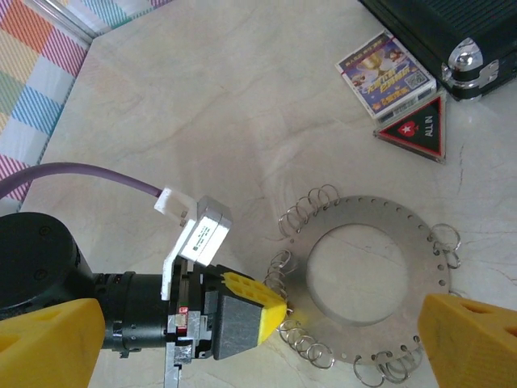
<question>Would you agree or disagree that, from the camera's view, the glossy card pack is not on the gripper's right?</question>
<answer>disagree</answer>
<question>If a level laser beam moves upward across the image from its bottom, which of the glossy card pack or the triangular token @ 414,133 does it cross first?</question>
<answer>the triangular token</answer>
<question>Pushing it away from the image centre, which direction does the triangular token @ 414,133 go: right or left?</question>
<answer>right</answer>
<question>Relative to the glossy card pack, is a leftward gripper move in the camera view a move toward or away from it?</question>
<answer>away from</answer>
